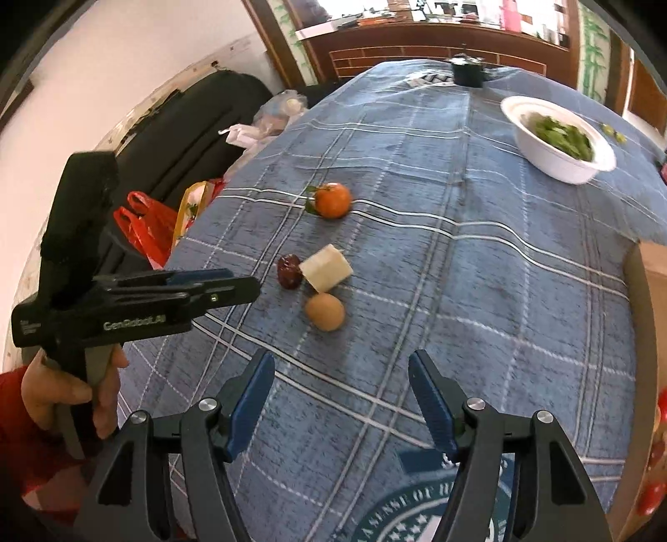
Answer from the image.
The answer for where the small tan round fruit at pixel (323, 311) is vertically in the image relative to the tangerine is down.
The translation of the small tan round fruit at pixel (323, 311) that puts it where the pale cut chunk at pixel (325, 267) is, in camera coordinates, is 0.1 cm right, 3.1 cm up and 0.6 cm forward.
